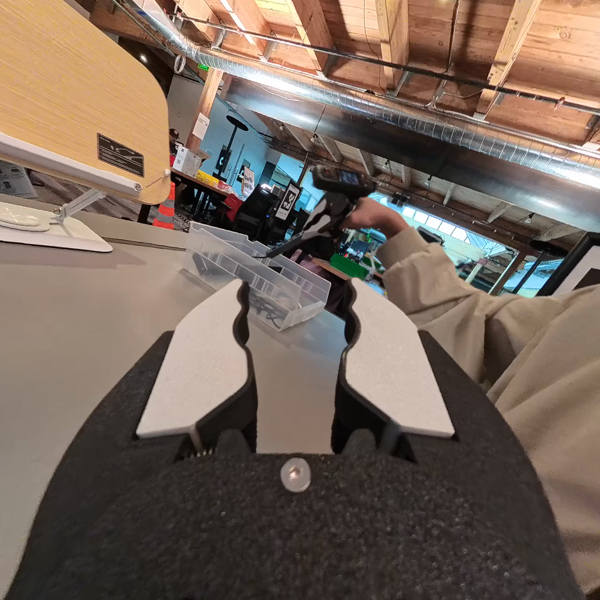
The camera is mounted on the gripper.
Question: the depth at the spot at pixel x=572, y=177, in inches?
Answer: Around 110.0 inches.

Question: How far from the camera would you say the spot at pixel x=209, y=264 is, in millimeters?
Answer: That's 517 millimeters.

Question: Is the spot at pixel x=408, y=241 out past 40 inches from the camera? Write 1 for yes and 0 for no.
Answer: 0

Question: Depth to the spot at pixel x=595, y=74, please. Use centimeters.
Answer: About 250.0 centimeters.

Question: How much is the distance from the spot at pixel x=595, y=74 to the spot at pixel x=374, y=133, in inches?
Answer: Estimated: 92.0 inches.

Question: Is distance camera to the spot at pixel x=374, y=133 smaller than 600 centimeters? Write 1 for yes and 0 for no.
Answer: 1

